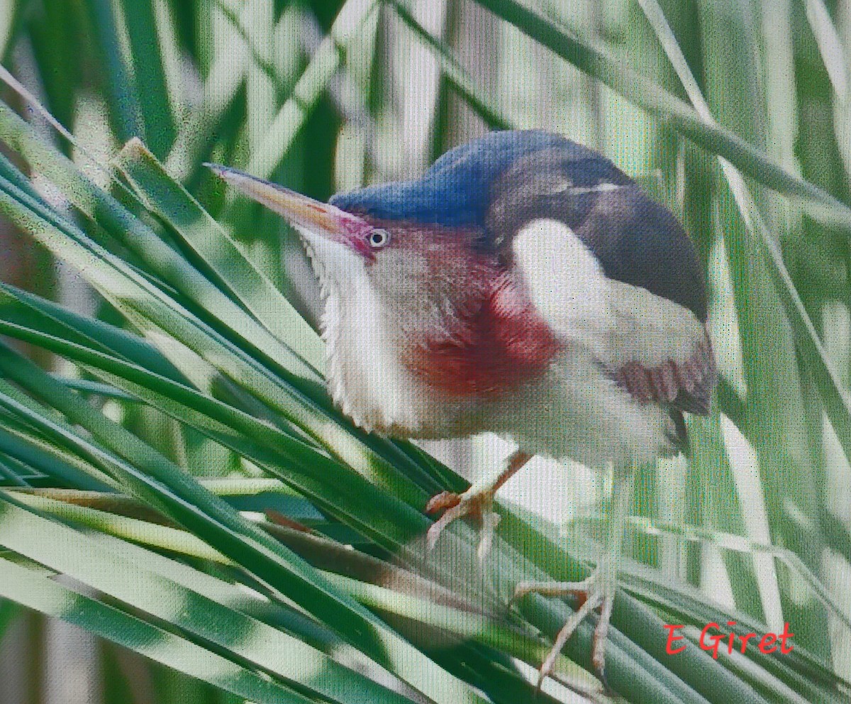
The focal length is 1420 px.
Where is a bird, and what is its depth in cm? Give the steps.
Pixel: (515, 321)
Edge pixels: (213, 167), (659, 457)
Size in the image = sqrt((659 - 213)^2 + (457 - 167)^2) = 532 px
Actual size: about 16.5 cm
Distance = focal length * actual size / size in the image = 1420 * 16.5 / 532 = 44.0 cm
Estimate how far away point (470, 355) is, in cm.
43.9
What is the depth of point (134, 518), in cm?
40.4
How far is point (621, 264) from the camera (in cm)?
45.0
